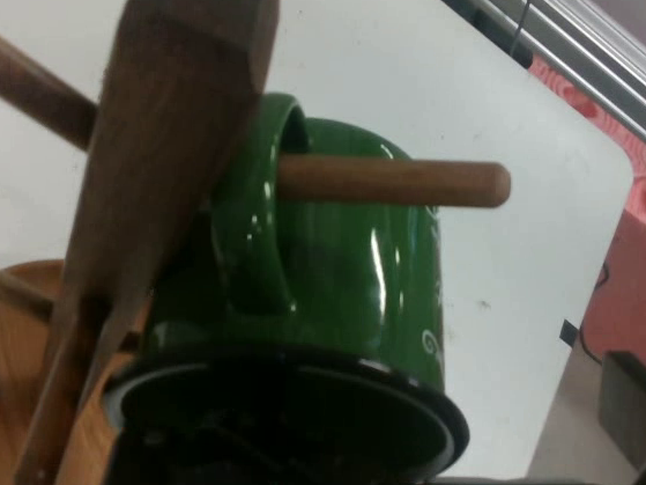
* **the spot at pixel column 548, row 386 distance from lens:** 49.9 cm
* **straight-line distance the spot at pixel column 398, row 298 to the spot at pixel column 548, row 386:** 37.6 cm
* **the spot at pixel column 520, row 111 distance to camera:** 60.0 cm
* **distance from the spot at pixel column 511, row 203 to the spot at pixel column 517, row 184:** 2.1 cm
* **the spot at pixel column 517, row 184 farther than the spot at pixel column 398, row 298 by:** 40.3 cm
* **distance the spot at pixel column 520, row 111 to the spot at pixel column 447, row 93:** 7.2 cm
